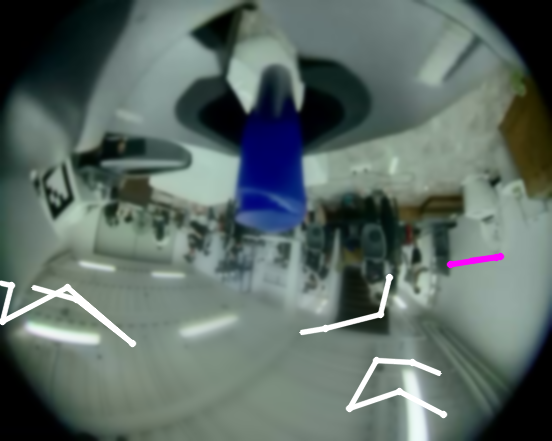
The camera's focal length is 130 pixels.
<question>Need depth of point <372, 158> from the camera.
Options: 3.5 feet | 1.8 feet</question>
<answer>3.5 feet</answer>
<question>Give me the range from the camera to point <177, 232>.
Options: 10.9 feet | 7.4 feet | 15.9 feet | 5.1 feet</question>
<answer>15.9 feet</answer>
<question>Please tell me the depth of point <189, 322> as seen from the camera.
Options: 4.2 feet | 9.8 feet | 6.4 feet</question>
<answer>6.4 feet</answer>
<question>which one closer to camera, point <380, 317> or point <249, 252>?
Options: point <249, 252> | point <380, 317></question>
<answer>point <380, 317></answer>
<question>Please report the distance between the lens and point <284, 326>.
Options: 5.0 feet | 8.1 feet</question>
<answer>8.1 feet</answer>
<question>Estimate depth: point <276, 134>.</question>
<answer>0.2 feet</answer>
